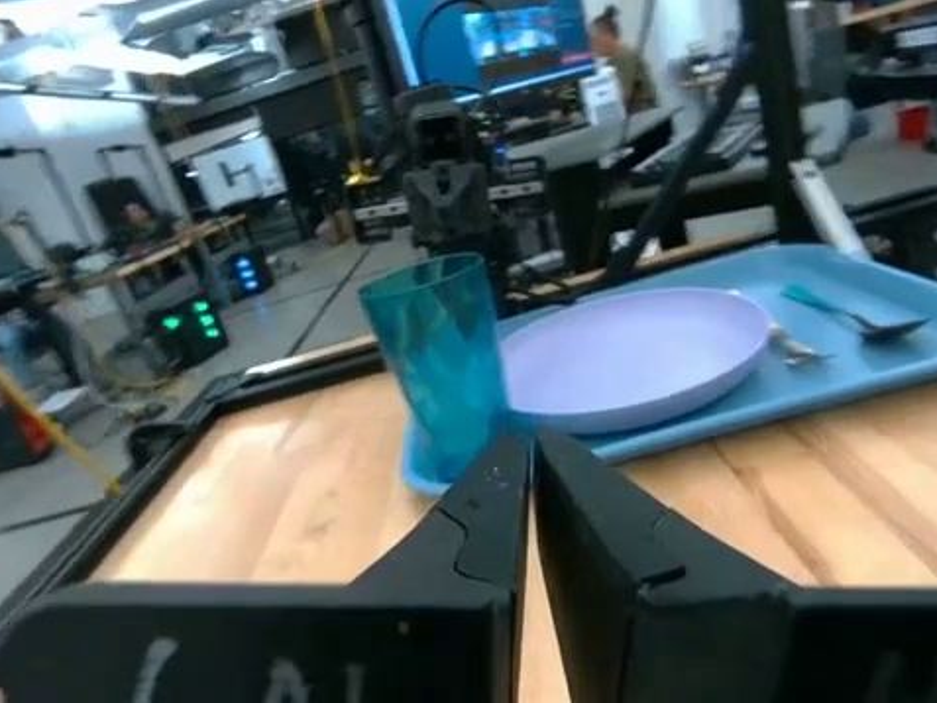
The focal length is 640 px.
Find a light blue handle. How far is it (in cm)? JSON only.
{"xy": [794, 291], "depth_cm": 61.7}
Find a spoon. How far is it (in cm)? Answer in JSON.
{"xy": [879, 332], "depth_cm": 48.1}
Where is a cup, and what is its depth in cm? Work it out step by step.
Location: (429, 303)
Edge pixels: (400, 384), (499, 352)
Span in pixels = √((499 − 400)² + (384 − 352)²) = 104 px
Physical span ≈ 7.1 cm
Depth = focal length × physical span ÷ span in pixels = 640 × 7.1 ÷ 104 = 43.7 cm
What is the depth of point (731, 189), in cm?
92.5
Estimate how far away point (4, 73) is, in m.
4.883
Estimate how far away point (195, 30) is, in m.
5.325
